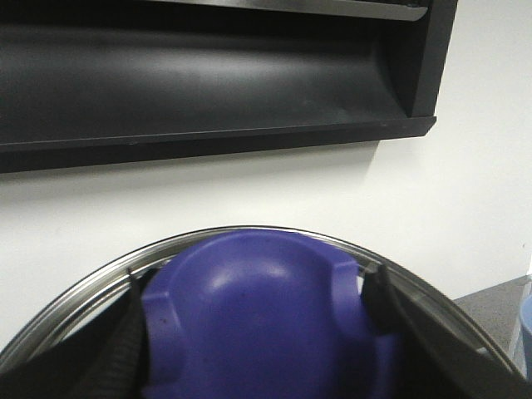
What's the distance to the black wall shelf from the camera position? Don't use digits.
Thirty-two centimetres.
